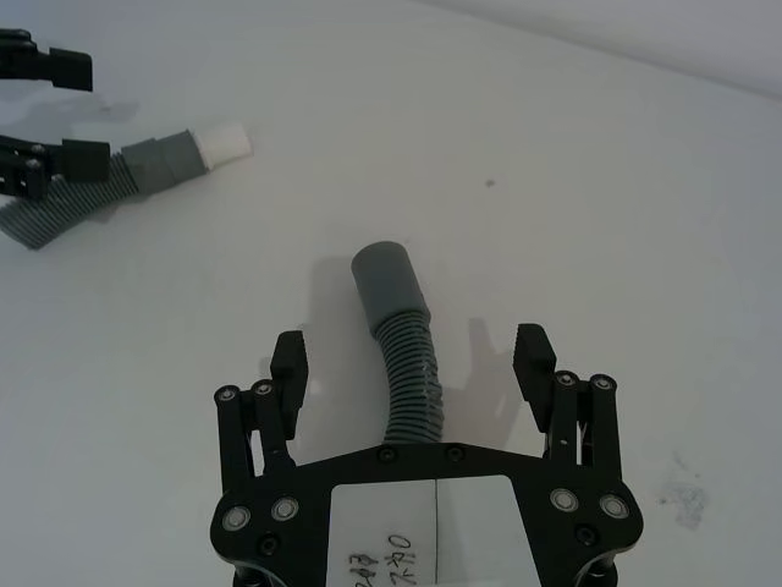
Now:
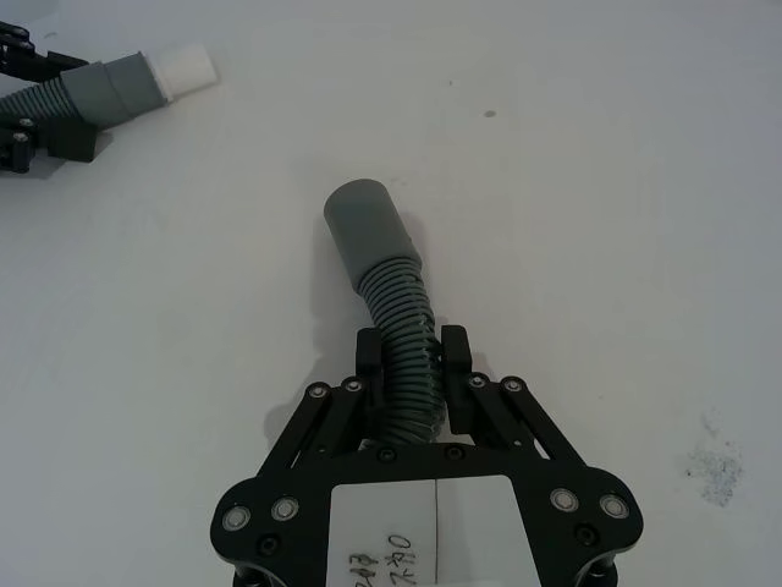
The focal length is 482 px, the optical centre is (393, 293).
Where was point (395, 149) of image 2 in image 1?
[407, 215]
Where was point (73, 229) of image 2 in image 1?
[126, 282]
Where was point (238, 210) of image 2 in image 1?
[271, 267]
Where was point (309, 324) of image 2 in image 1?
[334, 369]
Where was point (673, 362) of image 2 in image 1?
[649, 404]
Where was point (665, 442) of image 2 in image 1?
[643, 473]
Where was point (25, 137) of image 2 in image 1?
moved
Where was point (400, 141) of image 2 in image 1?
[411, 208]
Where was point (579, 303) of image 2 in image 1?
[568, 352]
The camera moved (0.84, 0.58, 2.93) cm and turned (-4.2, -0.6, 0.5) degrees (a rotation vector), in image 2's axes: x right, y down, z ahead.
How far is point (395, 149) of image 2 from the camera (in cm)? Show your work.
Match in image 1: (407, 215)
Lens distortion: small
With the camera's turn undone = (407, 215) rotated by (4.2, 0.6, -0.5) degrees = (411, 178)
Parallax in y = 178 - 149 = 29 px
Pixels from centre = 178 - 293 = -115 px
Depth = (focal length × move down - pixels from centre × move ahead) / parallax = (482 × 0.58 - (-115) × 2.93) / 29 = (279.56 - (-336.95)) / 29 = 616.51 / 29 = 21.3 cm
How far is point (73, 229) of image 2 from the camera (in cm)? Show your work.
Match in image 1: (126, 282)
Lens distortion: small
With the camera's turn undone = (126, 282) rotated by (4.2, 0.6, -0.5) degrees = (131, 249)
Parallax in x = 131 - 73 = 58 px
Pixels from centre = 131 - 393 = -262 px
Depth = (focal length × move right - pixels from centre × move ahead) / parallax = (482 × 0.84 - (-262) × 2.93) / 58 = (404.88 - (-767.66)) / 58 = 1172.54 / 58 = 20.2 cm
